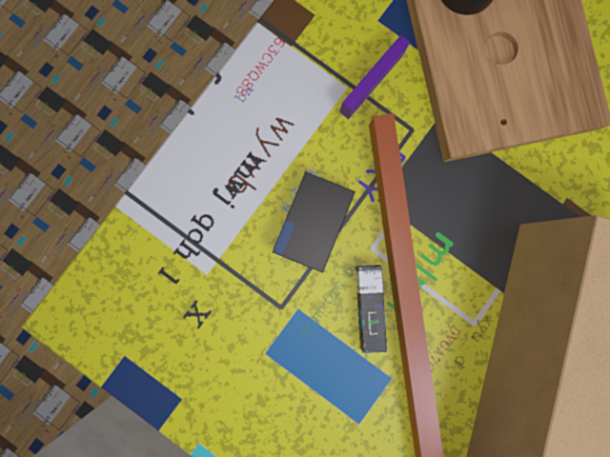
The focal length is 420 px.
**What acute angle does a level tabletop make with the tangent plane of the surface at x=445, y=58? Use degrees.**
about 0°

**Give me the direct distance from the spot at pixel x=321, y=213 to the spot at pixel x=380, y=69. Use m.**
about 0.112 m

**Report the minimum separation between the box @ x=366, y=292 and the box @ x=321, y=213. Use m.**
about 0.021 m

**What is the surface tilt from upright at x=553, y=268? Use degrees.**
about 0°

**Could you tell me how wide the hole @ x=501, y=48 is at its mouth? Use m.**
about 0.025 m

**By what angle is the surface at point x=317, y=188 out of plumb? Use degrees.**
about 90°

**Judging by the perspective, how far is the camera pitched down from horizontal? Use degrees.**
about 87°

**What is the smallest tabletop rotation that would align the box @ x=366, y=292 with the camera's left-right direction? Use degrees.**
about 87°

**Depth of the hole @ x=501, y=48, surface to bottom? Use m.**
about 0.006 m

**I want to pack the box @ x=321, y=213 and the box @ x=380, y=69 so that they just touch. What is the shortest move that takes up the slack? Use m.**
about 0.052 m

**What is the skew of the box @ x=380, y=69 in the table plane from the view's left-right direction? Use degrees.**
about 50°

